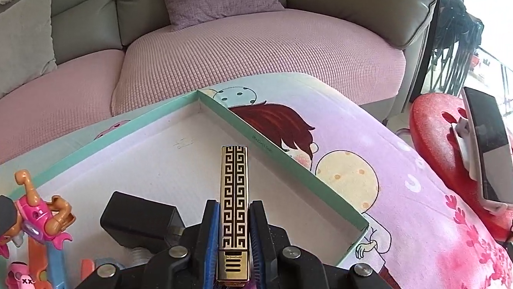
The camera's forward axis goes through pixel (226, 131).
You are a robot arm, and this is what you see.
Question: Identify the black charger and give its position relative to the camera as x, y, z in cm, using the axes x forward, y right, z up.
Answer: (14.0, -6.0, -4.9)

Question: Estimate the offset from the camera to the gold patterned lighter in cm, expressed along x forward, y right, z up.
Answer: (10.8, 0.2, -3.1)

